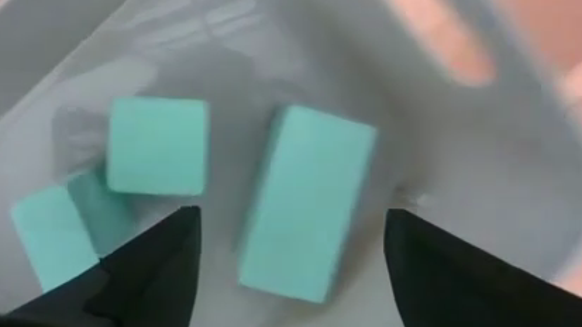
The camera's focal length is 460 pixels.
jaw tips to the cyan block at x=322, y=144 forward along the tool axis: 2 cm
